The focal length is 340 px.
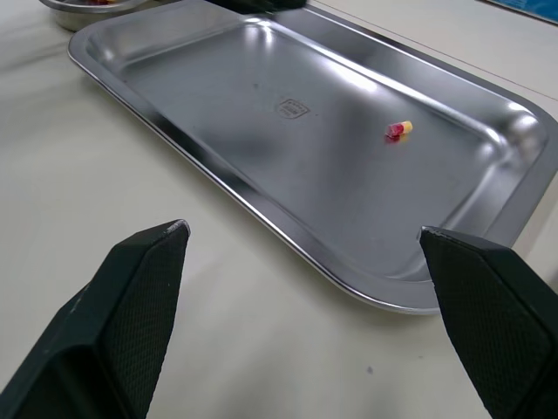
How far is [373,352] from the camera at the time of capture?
13.7 centimetres

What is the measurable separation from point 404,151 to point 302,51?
14.4 cm

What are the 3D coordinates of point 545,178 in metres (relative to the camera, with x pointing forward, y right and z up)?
(0.186, 0.149, 0.018)

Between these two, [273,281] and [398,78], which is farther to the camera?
[398,78]

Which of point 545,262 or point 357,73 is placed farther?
point 357,73

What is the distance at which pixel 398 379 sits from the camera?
13.0cm

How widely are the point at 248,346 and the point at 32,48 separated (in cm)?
29.2

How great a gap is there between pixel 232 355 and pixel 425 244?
0.276 feet

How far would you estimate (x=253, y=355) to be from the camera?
134mm

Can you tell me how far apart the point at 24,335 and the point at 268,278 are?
99 mm

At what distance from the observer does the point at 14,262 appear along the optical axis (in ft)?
0.498

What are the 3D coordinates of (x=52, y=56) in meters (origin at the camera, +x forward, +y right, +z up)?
(0.263, -0.176, 0.121)

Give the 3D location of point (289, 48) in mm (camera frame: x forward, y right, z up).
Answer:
(302, 11, 145)

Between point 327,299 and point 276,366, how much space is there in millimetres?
36

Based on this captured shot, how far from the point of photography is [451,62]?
31.2 cm

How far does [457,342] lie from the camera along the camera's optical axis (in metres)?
0.082

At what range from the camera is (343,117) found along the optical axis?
24.2 cm

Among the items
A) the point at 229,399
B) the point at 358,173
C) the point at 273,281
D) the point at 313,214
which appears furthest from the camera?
the point at 358,173

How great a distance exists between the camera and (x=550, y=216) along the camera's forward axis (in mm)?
190

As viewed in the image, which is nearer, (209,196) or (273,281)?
(273,281)

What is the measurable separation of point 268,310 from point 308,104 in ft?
0.527

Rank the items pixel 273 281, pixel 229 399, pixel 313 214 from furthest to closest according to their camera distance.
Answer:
1. pixel 313 214
2. pixel 273 281
3. pixel 229 399

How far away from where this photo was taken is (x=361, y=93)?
26.5 cm
